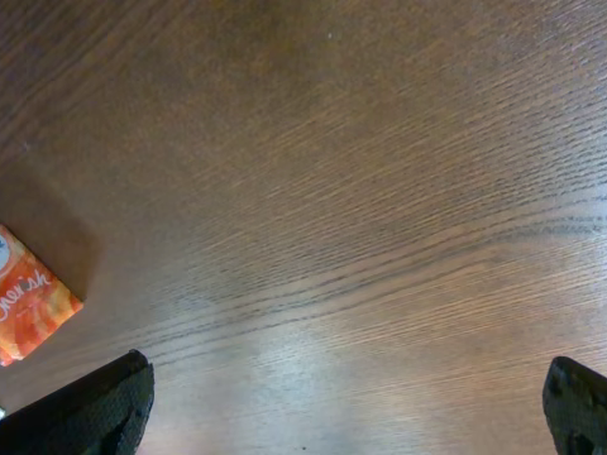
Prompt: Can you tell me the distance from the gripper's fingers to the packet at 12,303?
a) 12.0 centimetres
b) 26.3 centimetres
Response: b) 26.3 centimetres

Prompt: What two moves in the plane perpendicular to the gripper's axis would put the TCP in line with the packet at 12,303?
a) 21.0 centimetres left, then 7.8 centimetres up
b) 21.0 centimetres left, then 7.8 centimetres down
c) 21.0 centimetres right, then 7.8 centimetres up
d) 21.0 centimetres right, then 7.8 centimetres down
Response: b) 21.0 centimetres left, then 7.8 centimetres down

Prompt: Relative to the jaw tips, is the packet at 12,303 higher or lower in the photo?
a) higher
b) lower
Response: a) higher

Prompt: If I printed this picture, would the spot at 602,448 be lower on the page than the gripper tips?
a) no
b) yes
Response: b) yes

